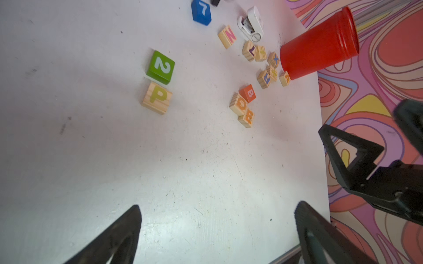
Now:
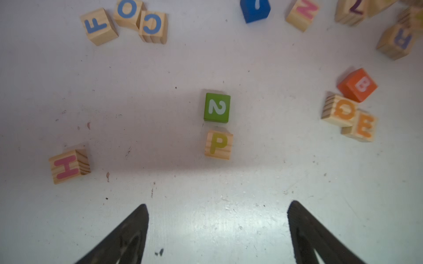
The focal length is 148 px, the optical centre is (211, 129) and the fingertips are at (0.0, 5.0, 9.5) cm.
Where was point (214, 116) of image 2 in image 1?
[158, 72]
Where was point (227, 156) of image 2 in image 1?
[165, 109]
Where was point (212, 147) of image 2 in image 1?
[153, 97]
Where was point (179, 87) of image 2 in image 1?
[125, 34]
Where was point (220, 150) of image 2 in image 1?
[160, 102]
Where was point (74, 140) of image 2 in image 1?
out of view
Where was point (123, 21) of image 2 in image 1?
out of view
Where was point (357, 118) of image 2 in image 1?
[246, 111]
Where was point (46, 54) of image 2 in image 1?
out of view
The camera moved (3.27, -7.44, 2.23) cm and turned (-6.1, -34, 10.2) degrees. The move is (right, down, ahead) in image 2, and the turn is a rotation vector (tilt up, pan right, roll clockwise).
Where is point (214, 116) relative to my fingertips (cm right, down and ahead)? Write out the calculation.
In image 1: (158, 72)
Lens distortion: small
Without the rotation = (158, 72) rotated by (6.1, 34, -10.2) degrees = (237, 59)
Disparity in y = 59 - 116 = -57 px
Pixels from centre = 59 - 129 = -70 px
Depth = (focal length * move down - pixels from centre * move ahead) / disparity = (148 * (-7.44) - (-70) * 2.23) / (-57) = (-1101.12 - (-156.1)) / (-57) = -945.02 / (-57) = 16.6 cm
Right of the camera = (x - centre x) * depth / focal length = (214 - 211) * 16.6 / 148 = 0.3 cm
Down from the camera = (y - centre y) * depth / focal length = (116 - 129) * 16.6 / 148 = -1.5 cm
From the fingertips = (right, down, depth) - fingertips = (0.3, -1.5, 16.6) - (0.0, 5.0, 9.5) = (0.3, -6.5, 7.1) cm
Is that point where the fingertips would close? no
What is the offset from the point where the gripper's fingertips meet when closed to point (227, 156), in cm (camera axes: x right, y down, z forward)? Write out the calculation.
In image 1: (165, 109)
Lens distortion: small
Without the rotation = (165, 109) rotated by (6.1, 34, -10.2) degrees = (251, 93)
Disparity in y = 93 - 156 = -63 px
Pixels from centre = 93 - 129 = -36 px
Depth = (focal length * move down - pixels from centre * move ahead) / disparity = (148 * (-7.44) - (-36) * 2.23) / (-63) = (-1101.12 - (-80.28)) / (-63) = -1020.84 / (-63) = 16.2 cm
Right of the camera ~ 1.7 cm
Down from the camera ~ 2.7 cm
From the fingertips = (right, down, depth) - fingertips = (1.7, 2.7, 16.2) - (0.0, 5.0, 9.5) = (1.7, -2.3, 6.7) cm
Is that point where the fingertips would close? no
